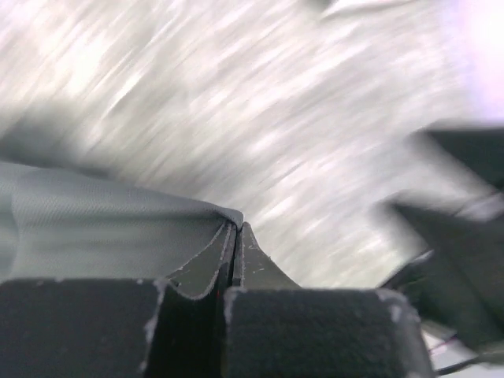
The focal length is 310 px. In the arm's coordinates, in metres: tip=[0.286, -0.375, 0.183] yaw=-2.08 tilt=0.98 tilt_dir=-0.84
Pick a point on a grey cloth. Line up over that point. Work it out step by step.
Grey cloth: pixel (71, 224)
Where the gripper would land: (170, 211)
Error right in the image ≈ -0.082 m
Error up in the image ≈ -0.008 m
Image right, in the arm's axes = (cos(yaw), sin(yaw)) = (cos(-2.08), sin(-2.08)) = (-0.487, -0.873)
Image up, in the arm's axes = (-sin(yaw), cos(yaw)) = (0.873, -0.487)
Move = error right · image right + error up · image up = -0.082 · (-0.487, -0.873) + (-0.008) · (0.873, -0.487) = (0.033, 0.075) m
New position = tip + move = (0.286, -0.375) + (0.033, 0.075) = (0.319, -0.300) m
Length of the move = √(0.033² + 0.075²) = 0.082 m
Lined up before the move (within 0.02 m)? 0.082 ≥ 0.02, so no
